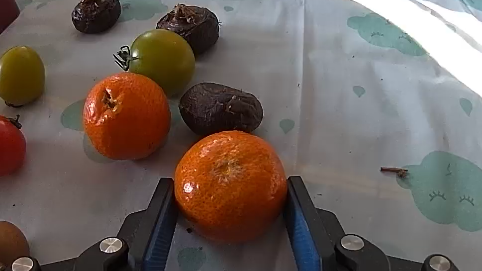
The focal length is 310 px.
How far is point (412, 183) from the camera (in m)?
0.12
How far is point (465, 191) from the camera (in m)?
0.12
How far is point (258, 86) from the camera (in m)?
0.17
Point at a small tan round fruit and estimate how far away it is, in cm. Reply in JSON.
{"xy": [2, 242], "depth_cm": 9.3}
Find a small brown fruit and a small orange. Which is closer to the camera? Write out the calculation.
Small brown fruit: at (196, 25), depth ≈ 17.1 cm
Small orange: at (229, 177), depth ≈ 9.9 cm
Depths: 9.9 < 17.1
Answer: small orange
